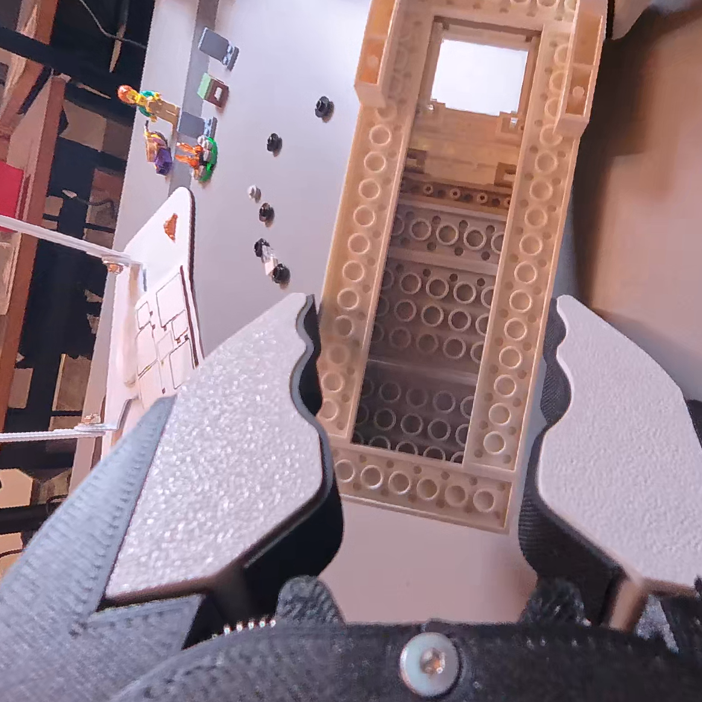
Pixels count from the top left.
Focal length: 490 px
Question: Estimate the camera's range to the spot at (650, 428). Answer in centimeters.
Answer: That's 8 centimeters.

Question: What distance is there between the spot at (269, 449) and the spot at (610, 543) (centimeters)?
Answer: About 5 centimeters apart.

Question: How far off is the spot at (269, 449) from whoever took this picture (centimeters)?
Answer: Roughly 8 centimeters from the viewpoint.

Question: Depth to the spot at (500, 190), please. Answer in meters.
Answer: 0.13 meters or so.

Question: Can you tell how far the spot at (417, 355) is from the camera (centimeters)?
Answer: The camera is 14 centimeters from the spot at (417, 355).

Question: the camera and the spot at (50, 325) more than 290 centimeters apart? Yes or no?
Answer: no

